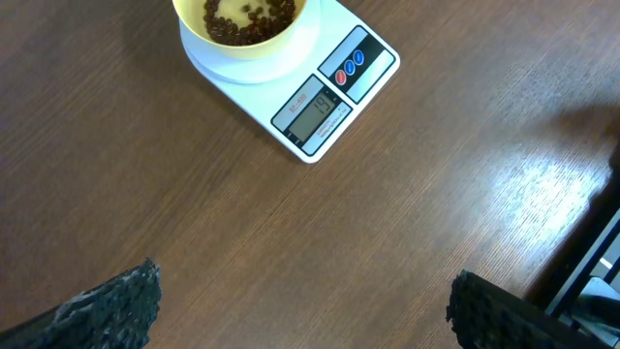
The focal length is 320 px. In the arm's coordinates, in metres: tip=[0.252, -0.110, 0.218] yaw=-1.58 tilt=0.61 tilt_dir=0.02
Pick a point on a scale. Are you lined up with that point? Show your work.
Scale: pixel (320, 107)
Going straight down, the gripper lands at: (312, 242)
Offset right in the image: about 0.007 m
Offset up in the image: about 0.135 m
Image right, in the arm's axes = (cos(yaw), sin(yaw)) = (cos(-1.58), sin(-1.58)) = (-0.009, -1.000)
Image up, in the arm's axes = (-sin(yaw), cos(yaw)) = (1.000, -0.009)
Move = offset right * image right + offset up * image up = 0.007 * (-0.009, -1.000) + 0.135 * (1.000, -0.009) = (0.135, -0.008) m
Goal = tip + move = (0.252, -0.110) + (0.135, -0.008) = (0.387, -0.118) m
Distance to move = sqrt(0.135^2 + (-0.008)^2) = 0.135 m
Lined up (within 0.02 m)? 0.135 >= 0.02, so no
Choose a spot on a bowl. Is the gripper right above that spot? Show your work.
Bowl: pixel (241, 48)
Going straight down, the gripper lands at: (312, 242)
Offset right in the image: about -0.059 m
Offset up in the image: about 0.161 m
Image right, in the arm's axes = (cos(yaw), sin(yaw)) = (cos(-1.58), sin(-1.58)) = (-0.009, -1.000)
Image up, in the arm's axes = (-sin(yaw), cos(yaw)) = (1.000, -0.009)
Move = offset right * image right + offset up * image up = -0.059 * (-0.009, -1.000) + 0.161 * (1.000, -0.009) = (0.162, 0.058) m
Goal = tip + move = (0.252, -0.110) + (0.162, 0.058) = (0.414, -0.052) m
Distance to move = sqrt(0.162^2 + 0.058^2) = 0.172 m
Lined up (within 0.02 m)? 0.172 >= 0.02, so no
